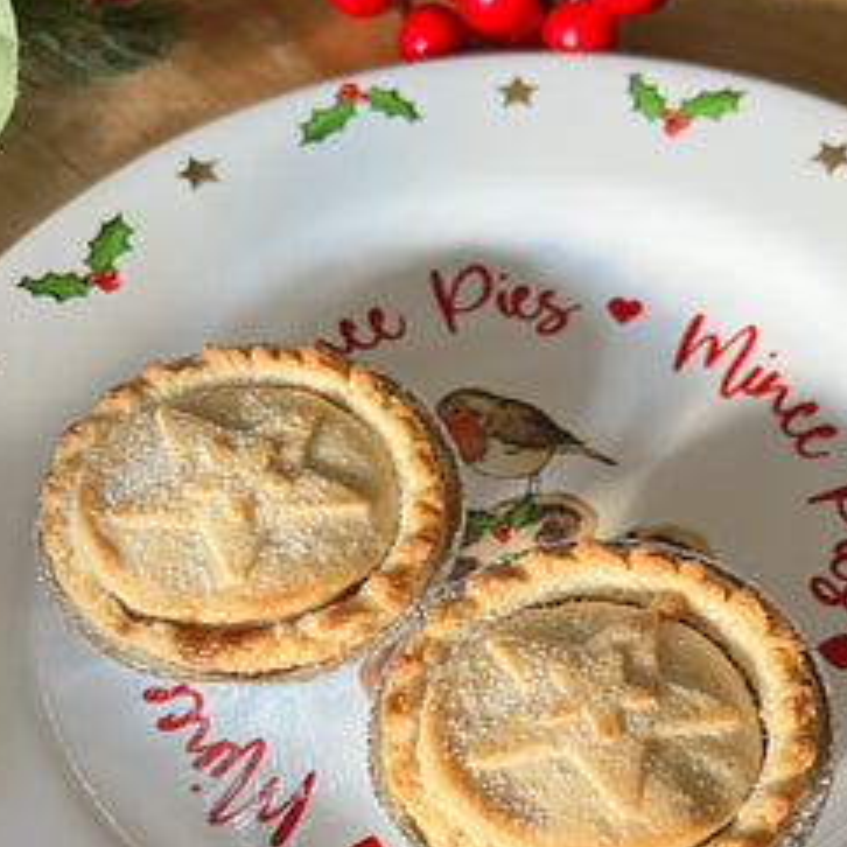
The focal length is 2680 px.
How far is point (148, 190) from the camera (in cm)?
45.0
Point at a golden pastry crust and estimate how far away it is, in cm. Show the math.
Location: (600, 736)
Edge pixels: (372, 740), (827, 736)
Apparent span = sqrt((827 - 372)^2 + (740 - 736)^2) = 455 px
True span: about 6.6 cm
Depth = focal length * true span / apparent span = 2680 * 6.6 / 455 = 38.9 cm
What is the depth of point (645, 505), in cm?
42.4
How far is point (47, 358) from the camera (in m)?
0.436
